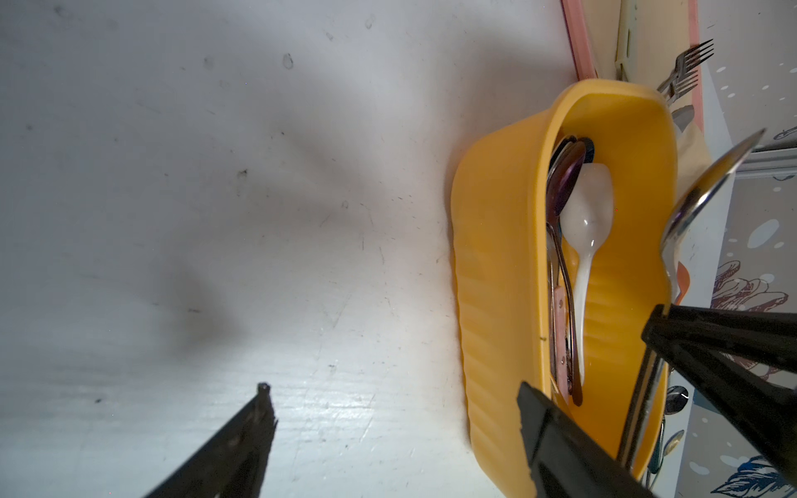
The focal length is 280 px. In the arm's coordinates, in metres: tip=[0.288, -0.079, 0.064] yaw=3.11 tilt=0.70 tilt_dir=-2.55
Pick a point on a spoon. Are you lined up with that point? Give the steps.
Spoon: pixel (587, 213)
Where the gripper would land, going straight down: (336, 344)
Offset right in the image ≈ 0.187 m
Offset up in the image ≈ 0.062 m
Image right, in the arm's axes = (cos(yaw), sin(yaw)) = (cos(3.11), sin(3.11)) = (-1.000, 0.032)
Image up, in the arm's axes = (-sin(yaw), cos(yaw)) = (-0.032, -1.000)
Move = offset right · image right + offset up · image up = 0.187 · (-1.000, 0.032) + 0.062 · (-0.032, -1.000) = (-0.189, -0.056) m
Goal = tip + move = (0.288, -0.079) + (-0.189, -0.056) = (0.099, -0.135) m
Distance to move = √((-0.189)² + (-0.056)²) = 0.197 m
Lined up (within 0.02 m)? 0.197 ≥ 0.02, so no
